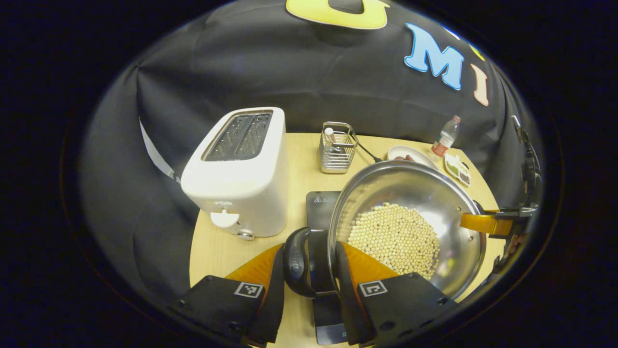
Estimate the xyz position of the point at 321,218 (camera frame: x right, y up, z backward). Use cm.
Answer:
(2.2, -8.4, -25.5)

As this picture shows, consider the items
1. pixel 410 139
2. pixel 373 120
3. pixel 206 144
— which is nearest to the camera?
pixel 206 144

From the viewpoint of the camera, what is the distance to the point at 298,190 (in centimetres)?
35.2

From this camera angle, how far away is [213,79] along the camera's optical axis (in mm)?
281

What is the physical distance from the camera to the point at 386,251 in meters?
0.169

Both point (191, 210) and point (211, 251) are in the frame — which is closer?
point (211, 251)

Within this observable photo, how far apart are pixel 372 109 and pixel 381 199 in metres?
0.367

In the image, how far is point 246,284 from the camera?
63mm

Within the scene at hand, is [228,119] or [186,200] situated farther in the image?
[186,200]

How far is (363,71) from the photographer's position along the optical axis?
31.8 cm

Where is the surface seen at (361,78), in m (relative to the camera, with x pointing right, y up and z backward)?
(0.152, 0.317, -0.340)

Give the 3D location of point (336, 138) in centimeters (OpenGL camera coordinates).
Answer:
(7.7, 11.6, -41.0)

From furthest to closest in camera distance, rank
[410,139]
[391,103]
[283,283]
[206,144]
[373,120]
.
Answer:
[410,139] → [373,120] → [391,103] → [206,144] → [283,283]

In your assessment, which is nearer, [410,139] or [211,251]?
[211,251]

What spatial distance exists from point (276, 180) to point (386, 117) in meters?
0.480

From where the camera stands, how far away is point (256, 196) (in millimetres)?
155

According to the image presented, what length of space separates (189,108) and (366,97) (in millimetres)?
555

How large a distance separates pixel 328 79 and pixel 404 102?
0.282m

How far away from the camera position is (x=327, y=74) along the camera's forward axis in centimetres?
33.1

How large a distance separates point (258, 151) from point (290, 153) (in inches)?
9.93

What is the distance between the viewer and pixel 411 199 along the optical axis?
8.90 inches

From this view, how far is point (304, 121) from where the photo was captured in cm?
46.9

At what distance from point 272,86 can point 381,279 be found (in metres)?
0.473
